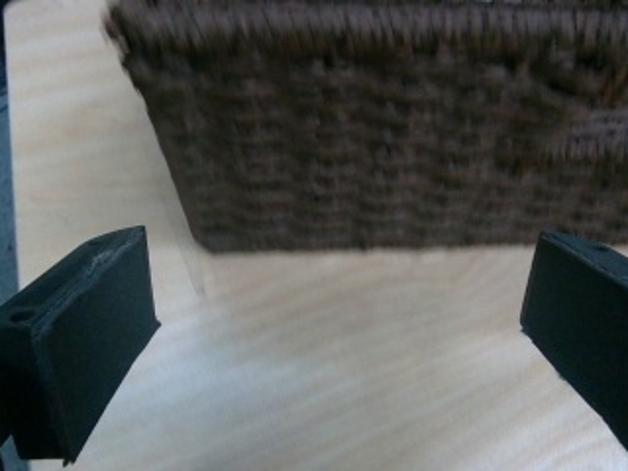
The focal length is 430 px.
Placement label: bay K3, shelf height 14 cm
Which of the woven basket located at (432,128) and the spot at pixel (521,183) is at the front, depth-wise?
woven basket located at (432,128)
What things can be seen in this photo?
A dark brown woven basket, a pale wooden tabletop and two black gripper jaws are in view.
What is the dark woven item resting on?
It is resting on a light wood-grain surface.
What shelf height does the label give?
The label gives a shelf height of 14 cm.
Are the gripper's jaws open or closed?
The gripper's jaws are open, with a wide gap between them.
